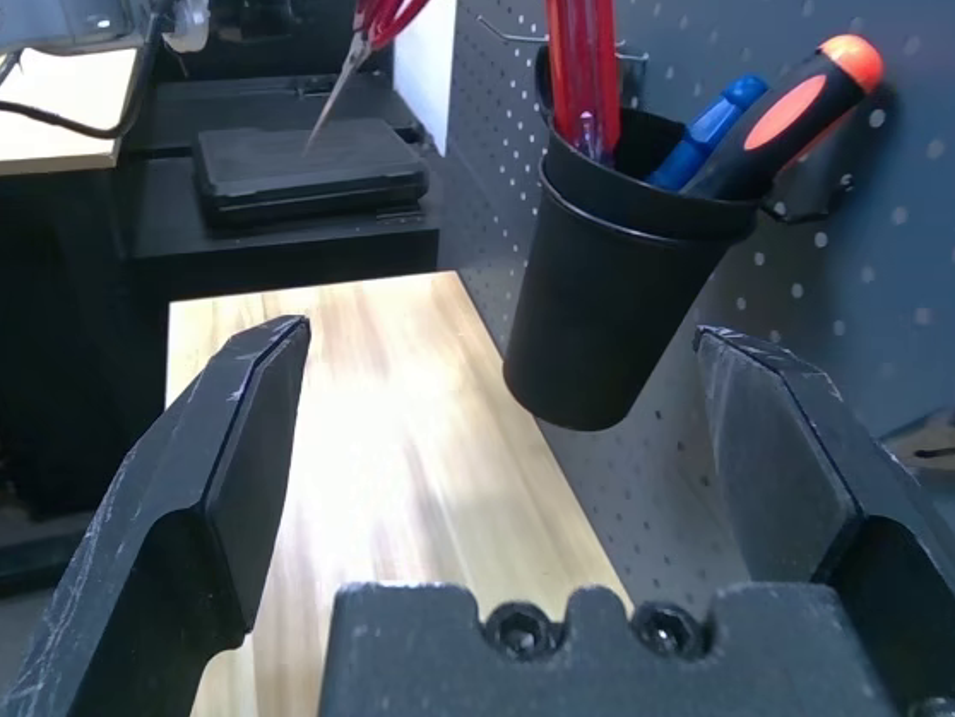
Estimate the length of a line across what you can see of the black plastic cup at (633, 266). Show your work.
True span ≈ 13.2 cm
Opposite edges: (602, 429), (663, 118)
Span in pixels = sqrt((663 - 602)^2 + (429 - 118)^2) = 317 px
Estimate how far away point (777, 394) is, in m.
0.096
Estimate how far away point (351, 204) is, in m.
1.049
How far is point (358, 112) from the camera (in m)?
1.402
